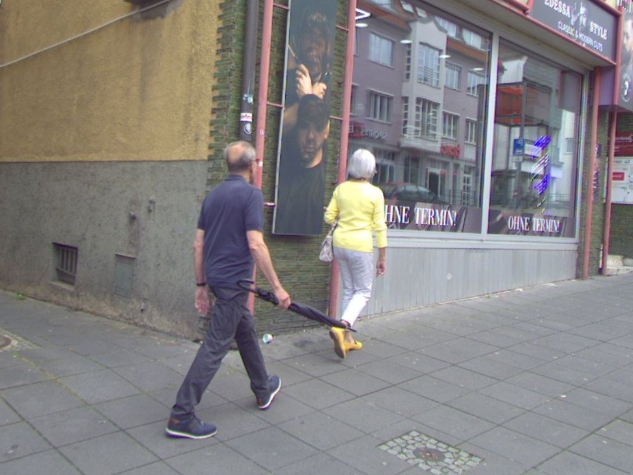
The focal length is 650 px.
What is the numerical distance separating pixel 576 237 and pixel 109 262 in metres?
7.22

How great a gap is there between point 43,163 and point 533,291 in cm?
639

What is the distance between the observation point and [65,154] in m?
7.25

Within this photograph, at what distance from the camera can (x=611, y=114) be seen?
11.1 m

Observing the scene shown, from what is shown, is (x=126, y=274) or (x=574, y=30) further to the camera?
(x=574, y=30)

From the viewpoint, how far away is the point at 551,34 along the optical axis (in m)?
8.94

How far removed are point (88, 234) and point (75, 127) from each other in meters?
1.24

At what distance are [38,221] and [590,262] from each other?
26.5ft

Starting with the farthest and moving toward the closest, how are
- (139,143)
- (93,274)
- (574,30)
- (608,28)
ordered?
(608,28), (574,30), (93,274), (139,143)

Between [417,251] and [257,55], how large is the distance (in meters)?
2.95

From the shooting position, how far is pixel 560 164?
35.2 ft

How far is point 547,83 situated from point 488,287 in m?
4.08

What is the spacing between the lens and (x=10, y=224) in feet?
27.2

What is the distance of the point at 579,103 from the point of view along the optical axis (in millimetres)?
10541

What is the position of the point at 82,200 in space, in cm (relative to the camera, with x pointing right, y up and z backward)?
(-260, 39, -690)

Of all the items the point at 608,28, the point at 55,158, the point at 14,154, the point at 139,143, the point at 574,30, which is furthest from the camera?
the point at 608,28

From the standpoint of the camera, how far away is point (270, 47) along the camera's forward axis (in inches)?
208

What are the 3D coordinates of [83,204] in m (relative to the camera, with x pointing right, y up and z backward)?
(-2.59, 0.35, -6.88)

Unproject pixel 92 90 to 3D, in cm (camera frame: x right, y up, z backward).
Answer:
(-248, 156, -681)

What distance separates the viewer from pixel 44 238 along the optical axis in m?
7.56

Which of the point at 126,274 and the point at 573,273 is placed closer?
the point at 126,274

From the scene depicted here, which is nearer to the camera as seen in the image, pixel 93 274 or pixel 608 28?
pixel 93 274

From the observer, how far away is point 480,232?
8302mm
